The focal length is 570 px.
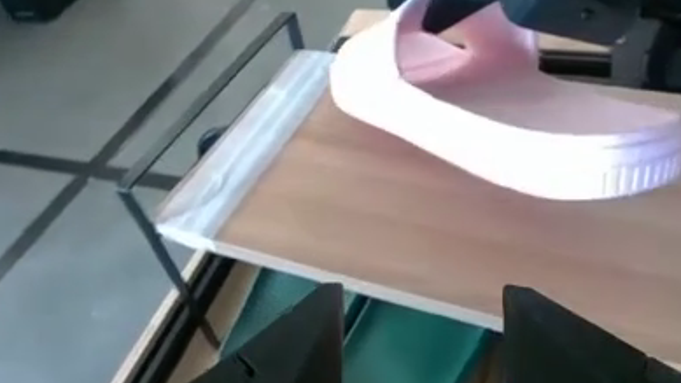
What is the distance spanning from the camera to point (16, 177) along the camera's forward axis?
222.0 cm

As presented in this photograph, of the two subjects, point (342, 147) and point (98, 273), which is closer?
point (342, 147)

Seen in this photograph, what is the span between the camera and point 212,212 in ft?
1.122

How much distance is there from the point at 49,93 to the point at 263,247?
2.619m

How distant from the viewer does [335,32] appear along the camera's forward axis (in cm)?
258.0

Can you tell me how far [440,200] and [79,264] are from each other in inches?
69.80

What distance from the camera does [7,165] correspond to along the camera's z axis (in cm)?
228.3

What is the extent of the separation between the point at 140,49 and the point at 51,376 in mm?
1668

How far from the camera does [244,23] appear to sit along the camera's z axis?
276.9cm

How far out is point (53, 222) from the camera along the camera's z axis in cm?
200.3

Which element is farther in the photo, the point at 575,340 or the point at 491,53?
the point at 491,53

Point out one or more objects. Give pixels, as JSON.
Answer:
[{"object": "pale pink slide", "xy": [506, 116]}]

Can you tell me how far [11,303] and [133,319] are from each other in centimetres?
42.9

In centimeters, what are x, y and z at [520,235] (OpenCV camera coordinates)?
(9.2, 2.2, 28.2)

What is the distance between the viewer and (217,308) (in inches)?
18.44

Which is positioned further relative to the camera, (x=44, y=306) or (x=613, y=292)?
(x=44, y=306)

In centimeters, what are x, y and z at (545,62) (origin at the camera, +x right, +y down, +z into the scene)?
(23.0, -14.5, 62.5)

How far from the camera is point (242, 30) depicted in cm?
272.9
